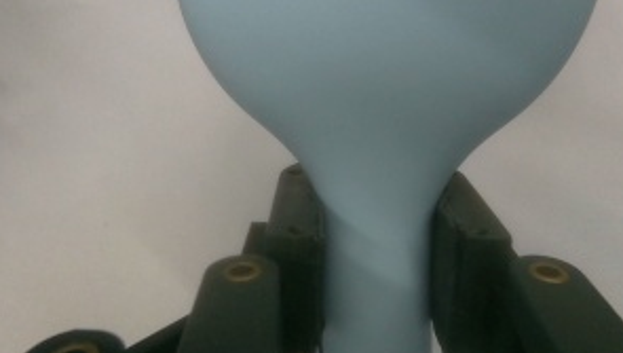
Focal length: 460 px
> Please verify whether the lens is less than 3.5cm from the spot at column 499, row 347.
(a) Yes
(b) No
b
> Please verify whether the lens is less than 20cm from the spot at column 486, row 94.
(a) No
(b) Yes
b
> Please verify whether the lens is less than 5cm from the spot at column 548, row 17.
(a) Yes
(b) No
b
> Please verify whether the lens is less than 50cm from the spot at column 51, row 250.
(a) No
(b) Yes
b
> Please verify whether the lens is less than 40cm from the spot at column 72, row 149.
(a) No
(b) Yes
b
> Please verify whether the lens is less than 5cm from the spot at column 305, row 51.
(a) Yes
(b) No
b
